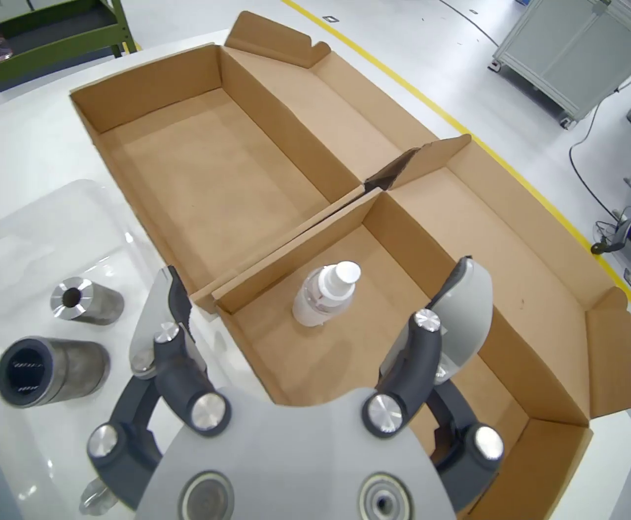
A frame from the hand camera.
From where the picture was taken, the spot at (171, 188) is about 12 inches away.
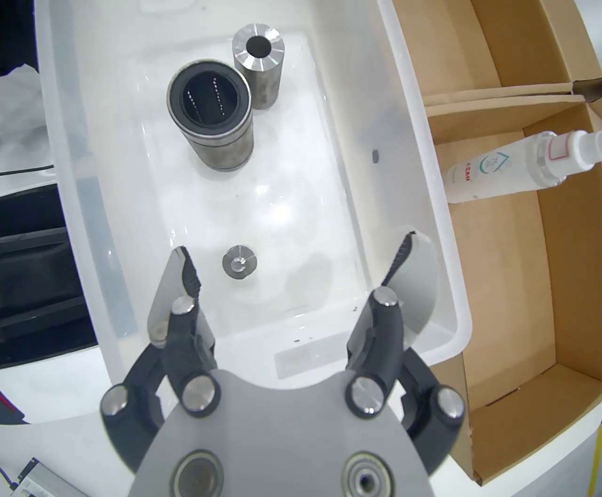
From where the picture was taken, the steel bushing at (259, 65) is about 6 inches away.
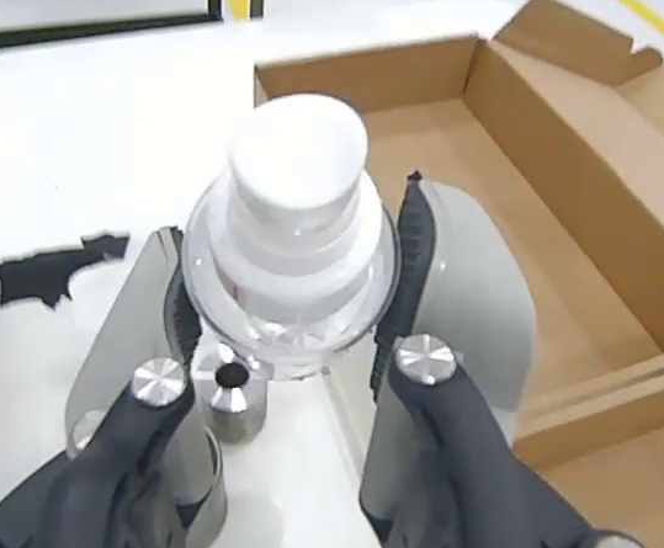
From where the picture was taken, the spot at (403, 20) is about 25 inches away.
